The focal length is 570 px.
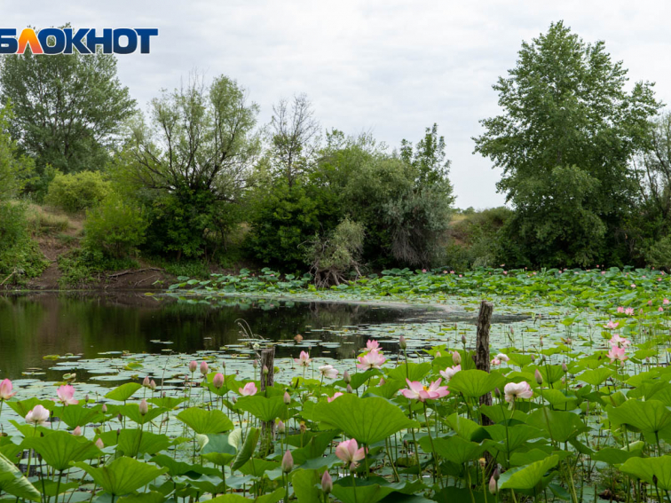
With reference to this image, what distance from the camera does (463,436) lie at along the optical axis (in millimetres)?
1652

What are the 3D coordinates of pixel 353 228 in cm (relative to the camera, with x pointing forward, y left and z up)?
(1906, -61, 77)

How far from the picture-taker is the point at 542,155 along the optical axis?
2028 cm

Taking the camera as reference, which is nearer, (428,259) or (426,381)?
(426,381)

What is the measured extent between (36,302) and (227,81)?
10.2 meters

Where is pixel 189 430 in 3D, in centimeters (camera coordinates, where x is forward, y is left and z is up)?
(304, 77, -95)

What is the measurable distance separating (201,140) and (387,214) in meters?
6.85

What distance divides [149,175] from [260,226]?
4.22m

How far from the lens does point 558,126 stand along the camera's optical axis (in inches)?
757

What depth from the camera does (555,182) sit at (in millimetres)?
18910

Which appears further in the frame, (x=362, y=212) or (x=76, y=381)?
(x=362, y=212)

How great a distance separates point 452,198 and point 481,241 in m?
1.94

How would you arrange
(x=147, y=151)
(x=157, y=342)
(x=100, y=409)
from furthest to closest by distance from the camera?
(x=147, y=151) > (x=157, y=342) > (x=100, y=409)

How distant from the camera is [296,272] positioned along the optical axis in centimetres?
2039

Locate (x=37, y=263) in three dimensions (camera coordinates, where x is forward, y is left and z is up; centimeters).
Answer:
(1815, 941, -37)

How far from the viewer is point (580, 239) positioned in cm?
1965

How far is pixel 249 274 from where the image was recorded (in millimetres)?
20399

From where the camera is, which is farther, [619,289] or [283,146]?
[283,146]

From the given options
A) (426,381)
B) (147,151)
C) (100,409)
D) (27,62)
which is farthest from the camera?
(27,62)

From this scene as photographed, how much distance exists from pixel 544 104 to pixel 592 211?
4126 millimetres

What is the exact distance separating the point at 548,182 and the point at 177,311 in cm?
1373

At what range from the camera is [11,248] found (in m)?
17.9

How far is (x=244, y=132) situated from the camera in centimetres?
1979
